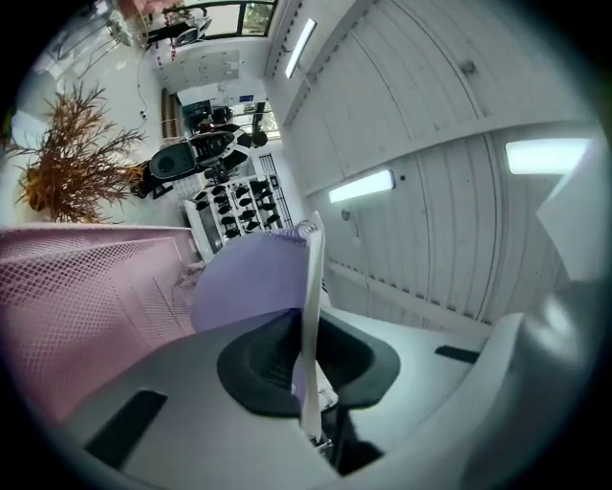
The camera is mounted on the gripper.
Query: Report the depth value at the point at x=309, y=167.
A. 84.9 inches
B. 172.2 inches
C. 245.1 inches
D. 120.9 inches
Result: D.
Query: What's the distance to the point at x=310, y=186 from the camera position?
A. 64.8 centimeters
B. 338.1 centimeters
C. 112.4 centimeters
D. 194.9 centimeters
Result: B.
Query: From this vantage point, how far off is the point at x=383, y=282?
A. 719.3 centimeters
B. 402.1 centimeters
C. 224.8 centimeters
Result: C.
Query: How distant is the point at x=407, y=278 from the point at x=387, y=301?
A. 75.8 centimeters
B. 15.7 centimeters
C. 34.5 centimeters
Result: A.
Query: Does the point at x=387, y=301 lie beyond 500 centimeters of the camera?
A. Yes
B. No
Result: B.
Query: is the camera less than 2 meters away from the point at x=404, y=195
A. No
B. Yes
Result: B.
